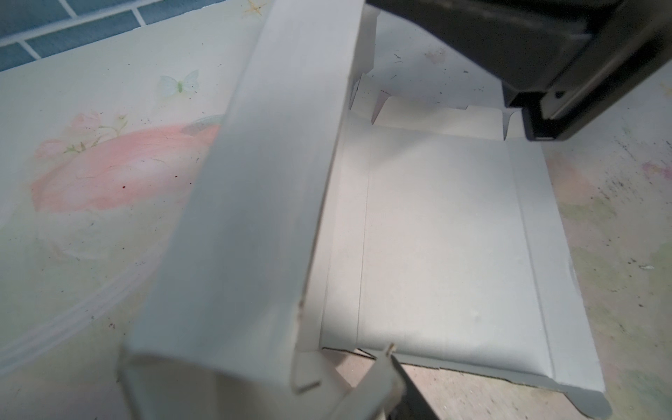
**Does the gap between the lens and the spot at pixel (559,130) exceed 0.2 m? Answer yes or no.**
no

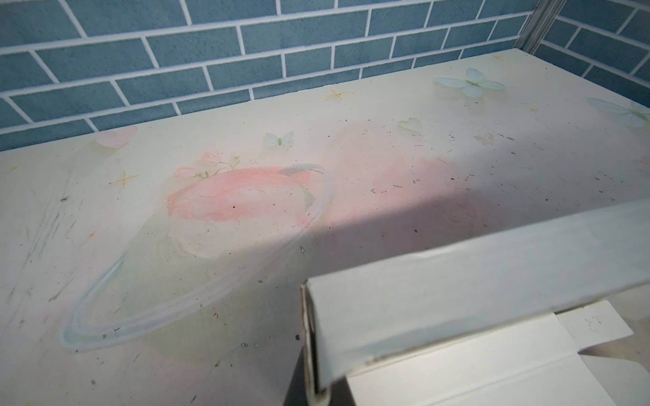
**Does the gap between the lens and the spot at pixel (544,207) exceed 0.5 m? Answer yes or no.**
no

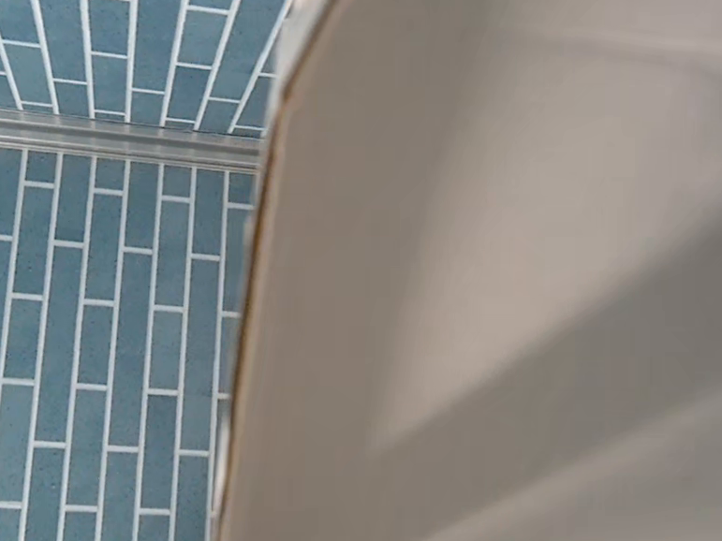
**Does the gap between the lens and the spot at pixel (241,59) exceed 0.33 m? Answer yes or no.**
yes

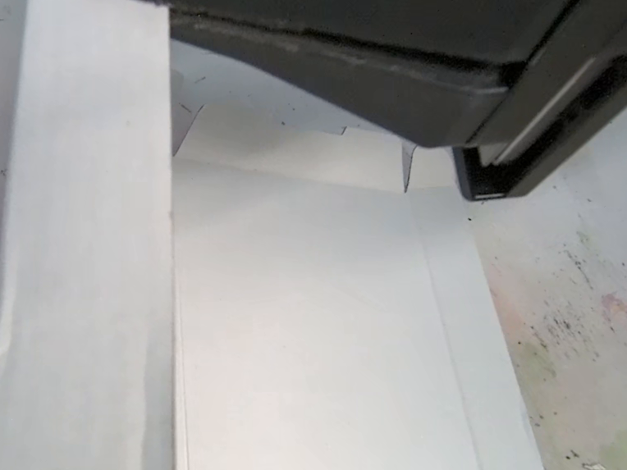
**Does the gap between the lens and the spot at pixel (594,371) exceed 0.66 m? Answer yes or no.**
no

